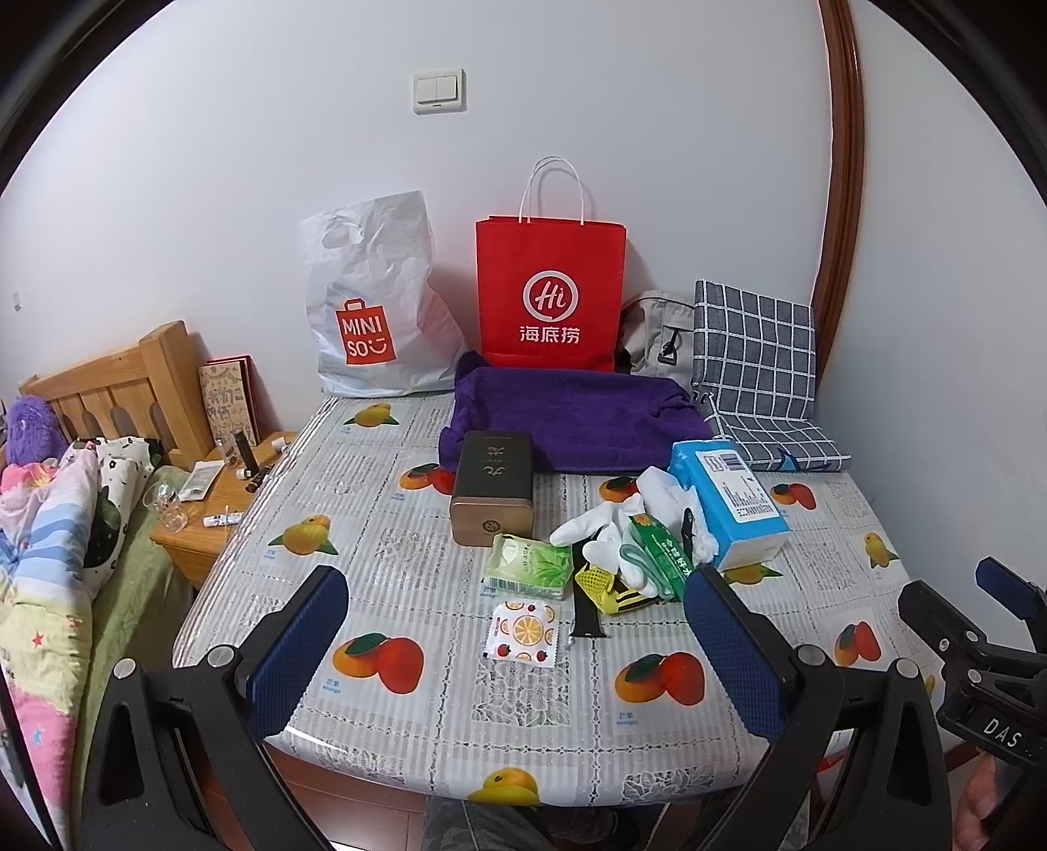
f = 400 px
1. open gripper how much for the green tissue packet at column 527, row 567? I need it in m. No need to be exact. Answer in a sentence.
The estimated width of the green tissue packet at column 527, row 567 is 0.05 metres.
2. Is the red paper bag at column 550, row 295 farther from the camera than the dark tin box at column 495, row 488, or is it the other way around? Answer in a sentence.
Comparing how far the red paper bag at column 550, row 295 and the dark tin box at column 495, row 488 are from the camera, the farther is the red paper bag.
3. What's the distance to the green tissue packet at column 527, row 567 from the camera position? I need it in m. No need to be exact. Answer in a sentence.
The green tissue packet at column 527, row 567 appears at a camera distance of 0.36 metres.
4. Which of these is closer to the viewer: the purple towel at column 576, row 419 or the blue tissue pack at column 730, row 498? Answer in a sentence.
For the purple towel at column 576, row 419 versus the blue tissue pack at column 730, row 498, closer to the camera is the blue tissue pack.
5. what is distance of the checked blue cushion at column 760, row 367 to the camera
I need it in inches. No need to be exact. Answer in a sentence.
Looking through the camera, the checked blue cushion at column 760, row 367 is about 23 inches away.
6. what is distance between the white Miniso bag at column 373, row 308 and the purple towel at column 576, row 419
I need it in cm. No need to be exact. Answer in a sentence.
distance from the white Miniso bag at column 373, row 308 to the purple towel at column 576, row 419 is roughly 34 centimetres
